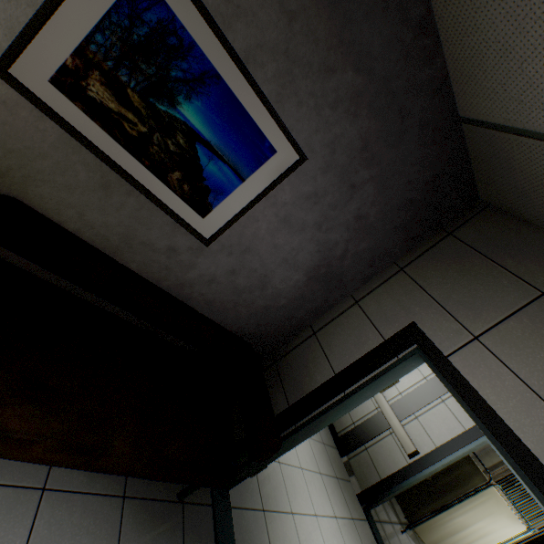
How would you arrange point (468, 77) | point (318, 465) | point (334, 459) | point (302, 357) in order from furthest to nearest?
point (334, 459) > point (318, 465) > point (302, 357) > point (468, 77)

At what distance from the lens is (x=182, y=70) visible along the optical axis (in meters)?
1.45

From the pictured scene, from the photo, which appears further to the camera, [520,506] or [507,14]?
[520,506]

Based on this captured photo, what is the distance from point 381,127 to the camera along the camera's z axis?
189 cm

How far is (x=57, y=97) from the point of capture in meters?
1.39

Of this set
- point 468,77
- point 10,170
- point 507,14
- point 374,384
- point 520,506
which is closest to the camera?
point 507,14

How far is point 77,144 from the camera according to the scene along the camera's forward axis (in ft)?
5.00

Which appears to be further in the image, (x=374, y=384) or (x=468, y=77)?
(x=374, y=384)

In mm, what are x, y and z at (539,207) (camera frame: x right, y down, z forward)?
(1795, -433, 1929)

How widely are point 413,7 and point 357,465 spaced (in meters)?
5.65

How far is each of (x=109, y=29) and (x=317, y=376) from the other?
8.38ft

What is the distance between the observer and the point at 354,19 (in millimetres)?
1515

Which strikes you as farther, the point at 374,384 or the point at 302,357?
the point at 302,357

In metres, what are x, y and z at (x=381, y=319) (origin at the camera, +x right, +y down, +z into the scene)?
(0.91, 0.40, 2.42)

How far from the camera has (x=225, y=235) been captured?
2.05m

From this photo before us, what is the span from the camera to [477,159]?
2130mm

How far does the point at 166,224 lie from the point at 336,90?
1314 mm

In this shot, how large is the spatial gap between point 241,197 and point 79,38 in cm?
105

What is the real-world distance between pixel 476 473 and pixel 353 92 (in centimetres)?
624

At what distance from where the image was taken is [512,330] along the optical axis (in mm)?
1831

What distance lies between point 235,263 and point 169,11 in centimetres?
144

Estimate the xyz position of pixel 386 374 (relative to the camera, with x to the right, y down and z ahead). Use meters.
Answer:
(0.86, 0.76, 2.18)

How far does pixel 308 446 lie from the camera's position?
14.2 feet
